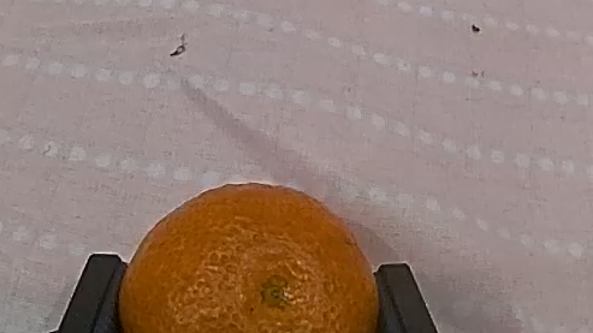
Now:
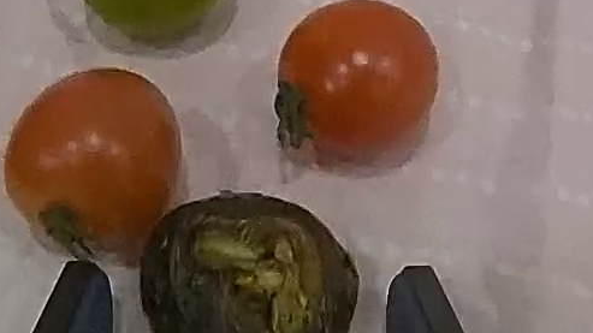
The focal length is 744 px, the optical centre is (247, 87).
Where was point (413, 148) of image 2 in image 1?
out of view
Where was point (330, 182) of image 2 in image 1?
out of view
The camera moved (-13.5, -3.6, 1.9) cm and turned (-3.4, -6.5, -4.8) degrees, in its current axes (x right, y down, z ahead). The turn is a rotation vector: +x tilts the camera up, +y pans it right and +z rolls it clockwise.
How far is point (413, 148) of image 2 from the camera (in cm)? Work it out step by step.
In image 1: out of view, so can't triangulate
Depth by eye ~ 15.2 cm
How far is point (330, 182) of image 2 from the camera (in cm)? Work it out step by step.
In image 1: out of view, so can't triangulate
Depth by eye ~ 14.7 cm
